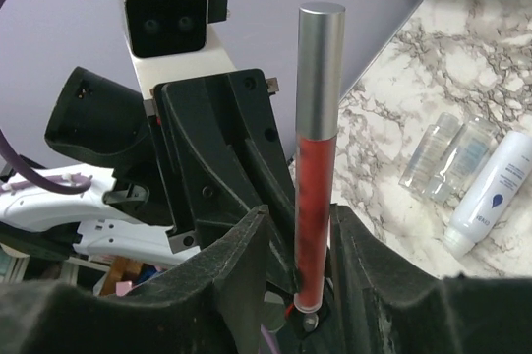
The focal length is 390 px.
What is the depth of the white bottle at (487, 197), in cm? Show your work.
True size ≈ 15.5 cm
Opposite edges: (450, 252), (529, 137)
Size in the image = √((529 − 450)² + (252 − 137)²) = 140 px
Distance = focal length × true size ÷ size in the image = 390 × 15.5 ÷ 140 = 43.2 cm
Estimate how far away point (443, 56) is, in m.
0.623
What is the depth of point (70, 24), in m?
0.585
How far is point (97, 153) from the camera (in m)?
0.263
